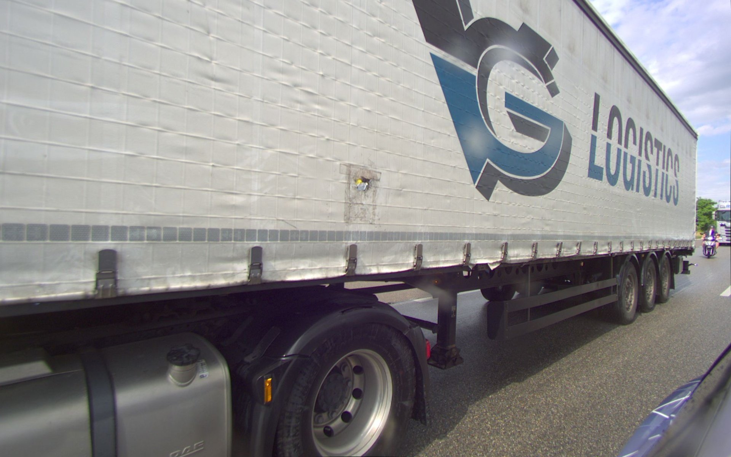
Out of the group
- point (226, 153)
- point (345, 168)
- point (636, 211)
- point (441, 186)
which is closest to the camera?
point (226, 153)

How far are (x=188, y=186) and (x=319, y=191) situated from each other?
0.51 metres

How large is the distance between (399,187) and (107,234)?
4.70 feet

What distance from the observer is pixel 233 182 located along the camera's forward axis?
59.5 inches

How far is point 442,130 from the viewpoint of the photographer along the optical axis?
2.52 m

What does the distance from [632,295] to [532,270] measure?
3.23 m

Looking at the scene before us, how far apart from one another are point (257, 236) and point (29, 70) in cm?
89

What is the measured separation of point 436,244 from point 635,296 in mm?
5419

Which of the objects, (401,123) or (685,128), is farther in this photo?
(685,128)

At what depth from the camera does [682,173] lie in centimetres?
799

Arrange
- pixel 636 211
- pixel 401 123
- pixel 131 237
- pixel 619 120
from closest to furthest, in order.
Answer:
pixel 131 237, pixel 401 123, pixel 619 120, pixel 636 211

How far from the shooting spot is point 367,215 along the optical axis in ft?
6.53

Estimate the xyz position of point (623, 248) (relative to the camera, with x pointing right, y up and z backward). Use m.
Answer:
(3.67, -0.33, -5.28)

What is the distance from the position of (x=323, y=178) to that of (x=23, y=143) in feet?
3.30

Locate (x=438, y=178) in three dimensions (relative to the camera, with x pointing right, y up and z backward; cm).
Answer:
(52, 29, -253)

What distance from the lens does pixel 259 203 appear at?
63.5 inches

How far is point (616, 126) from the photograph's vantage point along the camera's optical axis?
16.4ft

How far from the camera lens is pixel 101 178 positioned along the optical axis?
4.01 feet

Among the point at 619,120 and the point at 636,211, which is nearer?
the point at 619,120

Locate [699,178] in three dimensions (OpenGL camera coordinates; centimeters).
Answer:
(846, 109, -945)

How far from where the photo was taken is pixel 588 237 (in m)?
4.39

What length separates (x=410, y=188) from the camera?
235 centimetres

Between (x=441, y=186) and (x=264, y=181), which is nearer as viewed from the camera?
(x=264, y=181)
